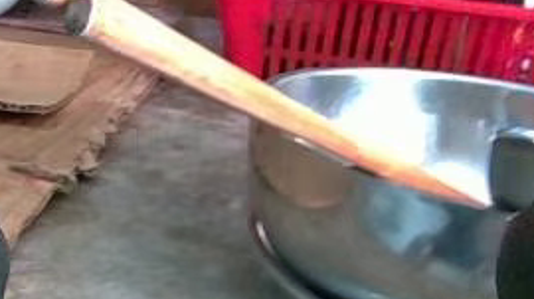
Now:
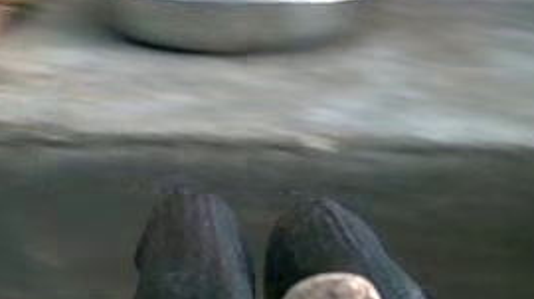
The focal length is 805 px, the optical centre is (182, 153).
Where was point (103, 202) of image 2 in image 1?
out of view
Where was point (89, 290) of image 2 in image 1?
out of view
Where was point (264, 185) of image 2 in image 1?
out of view
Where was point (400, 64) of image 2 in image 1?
out of view
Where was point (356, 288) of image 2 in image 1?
out of view
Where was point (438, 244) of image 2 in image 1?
out of view
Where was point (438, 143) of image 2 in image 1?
out of view
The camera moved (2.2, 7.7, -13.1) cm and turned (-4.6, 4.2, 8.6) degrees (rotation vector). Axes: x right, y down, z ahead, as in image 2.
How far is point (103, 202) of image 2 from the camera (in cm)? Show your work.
Match in image 1: out of view, so can't triangulate
Depth by eye ≈ 29.3 cm
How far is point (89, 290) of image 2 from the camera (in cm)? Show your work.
Match in image 1: out of view, so can't triangulate
Depth by eye ≈ 31.0 cm
